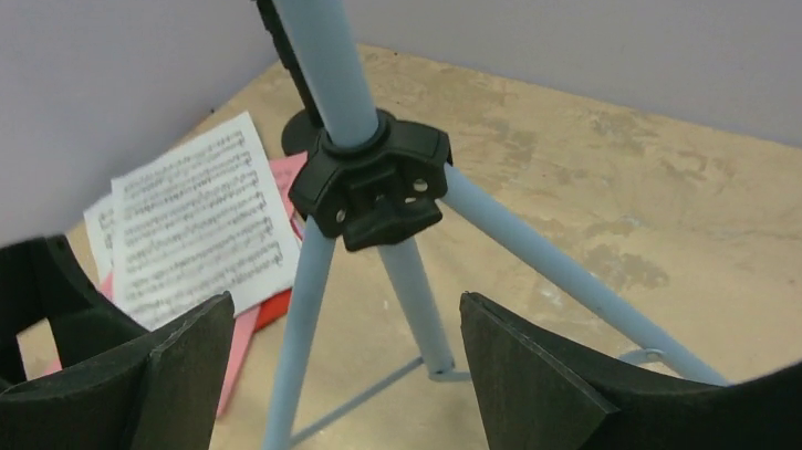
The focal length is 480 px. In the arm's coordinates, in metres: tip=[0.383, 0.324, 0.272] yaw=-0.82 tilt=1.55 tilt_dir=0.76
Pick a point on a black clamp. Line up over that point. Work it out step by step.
Black clamp: pixel (370, 187)
Going straight down, the gripper lands: below the picture
Gap right in the picture ≈ 0.011 m
Gap up in the picture ≈ 0.043 m
Picture right, in the arm's axes = (cos(yaw), sin(yaw)) = (cos(-0.82), sin(-0.82)) = (0.682, -0.731)
Picture up, in the arm's axes = (-sin(yaw), cos(yaw)) = (0.731, 0.682)
Move = gap right * picture right + gap up * picture up = 0.011 * (0.682, -0.731) + 0.043 * (0.731, 0.682) = (0.039, 0.021) m
New position = tip + move = (0.383, 0.324) + (0.039, 0.021) = (0.422, 0.345) m
Length of the move = sqrt(0.039^2 + 0.021^2) = 0.044 m
Already lined up (within 0.02 m)? 0.044 >= 0.02, so no
